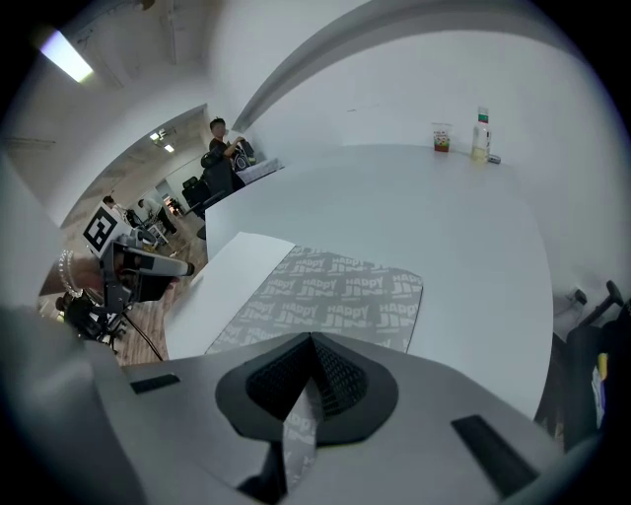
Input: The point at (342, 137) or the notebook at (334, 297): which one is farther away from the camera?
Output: the point at (342, 137)
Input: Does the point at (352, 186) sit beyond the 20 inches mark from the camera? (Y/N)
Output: N
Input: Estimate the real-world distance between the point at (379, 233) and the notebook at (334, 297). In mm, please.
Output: 106 millimeters
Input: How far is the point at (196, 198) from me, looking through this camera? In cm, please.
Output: 248.1 centimeters
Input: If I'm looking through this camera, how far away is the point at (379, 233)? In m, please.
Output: 0.184 meters
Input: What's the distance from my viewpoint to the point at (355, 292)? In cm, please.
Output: 13.5 centimeters
